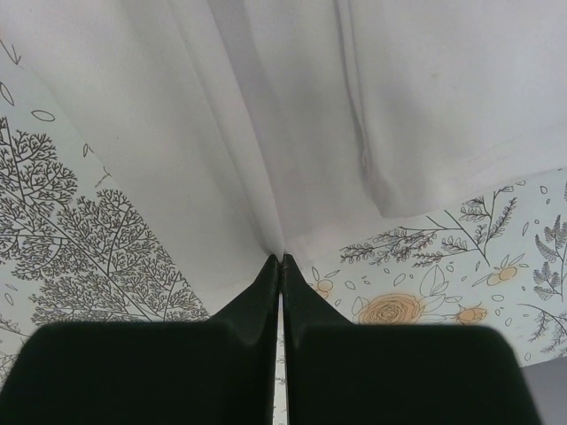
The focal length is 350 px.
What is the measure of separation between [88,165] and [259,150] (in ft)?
0.226

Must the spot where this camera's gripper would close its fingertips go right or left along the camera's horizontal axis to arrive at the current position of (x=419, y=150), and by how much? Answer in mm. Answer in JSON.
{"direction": "right", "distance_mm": 57}

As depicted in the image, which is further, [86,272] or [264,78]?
[86,272]

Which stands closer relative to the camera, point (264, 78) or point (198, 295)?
point (264, 78)

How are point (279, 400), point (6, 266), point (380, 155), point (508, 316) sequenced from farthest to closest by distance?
point (508, 316) → point (6, 266) → point (380, 155) → point (279, 400)

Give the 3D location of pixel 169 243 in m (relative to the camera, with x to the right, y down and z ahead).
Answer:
(-0.054, 0.013, 0.166)

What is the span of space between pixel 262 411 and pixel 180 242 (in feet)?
0.364

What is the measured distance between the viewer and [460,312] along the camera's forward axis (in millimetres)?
219

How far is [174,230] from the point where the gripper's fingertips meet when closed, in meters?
0.052

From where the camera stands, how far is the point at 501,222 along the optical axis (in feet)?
0.579

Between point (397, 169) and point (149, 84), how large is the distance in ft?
0.336

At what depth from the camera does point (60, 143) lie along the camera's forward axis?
13.3 cm

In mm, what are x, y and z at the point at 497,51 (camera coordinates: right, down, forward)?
(77, -59, 123)

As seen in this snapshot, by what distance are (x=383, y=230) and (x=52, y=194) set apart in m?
0.150

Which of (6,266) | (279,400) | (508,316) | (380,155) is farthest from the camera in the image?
(508,316)

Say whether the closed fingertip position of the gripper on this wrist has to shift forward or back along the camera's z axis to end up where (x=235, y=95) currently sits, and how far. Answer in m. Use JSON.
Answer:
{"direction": "back", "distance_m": 0.023}

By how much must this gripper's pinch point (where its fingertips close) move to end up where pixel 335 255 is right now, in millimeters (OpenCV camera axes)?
(28, 1, 31)

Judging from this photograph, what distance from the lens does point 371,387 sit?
0.098 feet

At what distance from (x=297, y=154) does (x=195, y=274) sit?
0.083 metres

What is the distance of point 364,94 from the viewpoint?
12.9 cm

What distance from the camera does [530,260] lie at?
0.195m

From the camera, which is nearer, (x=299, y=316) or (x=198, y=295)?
(x=299, y=316)

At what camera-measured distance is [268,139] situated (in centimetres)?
13.8

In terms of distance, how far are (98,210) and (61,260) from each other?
39 mm

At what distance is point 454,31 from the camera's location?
0.119m

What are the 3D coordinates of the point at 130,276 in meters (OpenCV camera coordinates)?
(-0.078, 0.031, 0.177)

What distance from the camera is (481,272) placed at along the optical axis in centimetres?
19.8
